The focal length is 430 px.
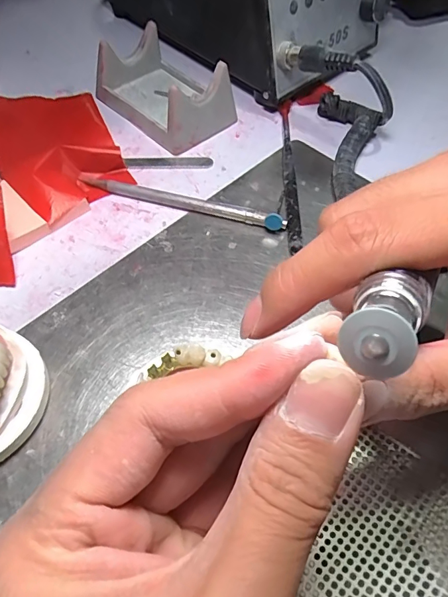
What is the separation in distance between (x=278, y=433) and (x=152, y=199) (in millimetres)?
219

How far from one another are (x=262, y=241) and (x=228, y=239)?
0.072 feet

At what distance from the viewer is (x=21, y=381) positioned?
194mm

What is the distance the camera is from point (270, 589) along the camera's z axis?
7.8 cm

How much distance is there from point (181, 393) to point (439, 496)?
13.8 centimetres

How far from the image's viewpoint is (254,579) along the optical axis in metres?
0.08

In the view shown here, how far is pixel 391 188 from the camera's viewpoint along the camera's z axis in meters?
0.14

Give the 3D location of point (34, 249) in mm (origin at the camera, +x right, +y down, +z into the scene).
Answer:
(-116, -30, 263)

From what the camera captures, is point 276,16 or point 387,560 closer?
point 387,560

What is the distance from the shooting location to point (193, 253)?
26.3cm

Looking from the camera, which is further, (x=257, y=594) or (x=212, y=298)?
(x=212, y=298)

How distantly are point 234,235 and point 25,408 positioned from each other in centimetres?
15.3

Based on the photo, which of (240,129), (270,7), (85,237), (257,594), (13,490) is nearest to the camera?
(257,594)

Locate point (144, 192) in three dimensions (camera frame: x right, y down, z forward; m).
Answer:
(-0.053, -0.070, 0.284)

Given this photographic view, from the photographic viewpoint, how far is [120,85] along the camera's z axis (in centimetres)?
34.2

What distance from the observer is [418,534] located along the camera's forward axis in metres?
0.17

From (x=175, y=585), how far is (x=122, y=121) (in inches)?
12.85

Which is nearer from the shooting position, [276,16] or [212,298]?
[212,298]

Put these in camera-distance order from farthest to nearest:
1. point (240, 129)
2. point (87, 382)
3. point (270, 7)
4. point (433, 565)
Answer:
point (240, 129) > point (270, 7) > point (87, 382) > point (433, 565)

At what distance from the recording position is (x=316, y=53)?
295 millimetres

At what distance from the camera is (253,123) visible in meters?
0.34

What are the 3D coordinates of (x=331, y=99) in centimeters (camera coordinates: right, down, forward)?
(8.2, -15.2, 32.8)

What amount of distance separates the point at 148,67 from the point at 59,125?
0.09 m
